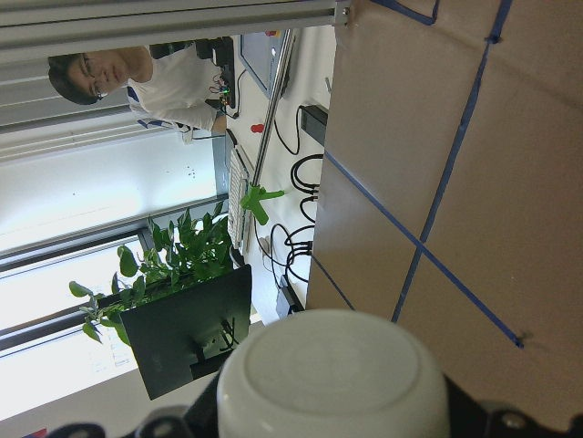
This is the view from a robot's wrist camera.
What depth does the camera see the spot at (182, 422) at? In cm, please.
About 10.5 cm

Please determine how far apart the spot at (445, 345) and the spot at (182, 422) are. In cm, please.
About 50.7 cm

Give the depth of the spot at (377, 78) relative to the camera. In cm, please.
About 52.2 cm

Under 90 cm from the camera, the spot at (254, 268)? Answer yes or no.
No

Need depth of the spot at (373, 113) from the camera. In cm, please.
About 54.8 cm

How distant is the spot at (377, 78) from the spot at (373, 113)? In cm, please.
About 4.5 cm

Depth of the spot at (445, 345) from the viewer? In cm, please.
About 54.6 cm

